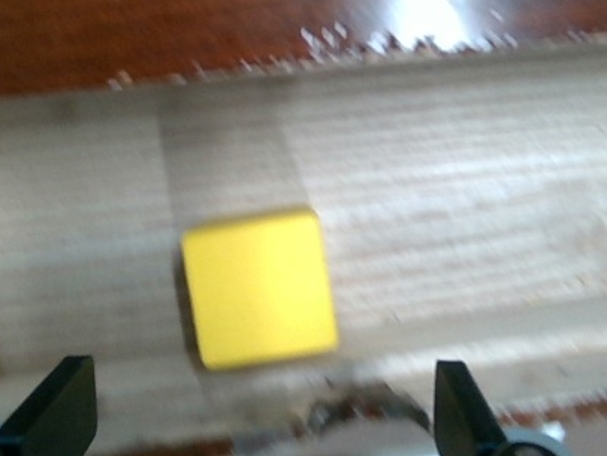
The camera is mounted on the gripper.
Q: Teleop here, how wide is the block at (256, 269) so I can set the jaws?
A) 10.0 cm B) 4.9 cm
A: B
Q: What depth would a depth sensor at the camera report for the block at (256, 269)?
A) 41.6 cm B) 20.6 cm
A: B
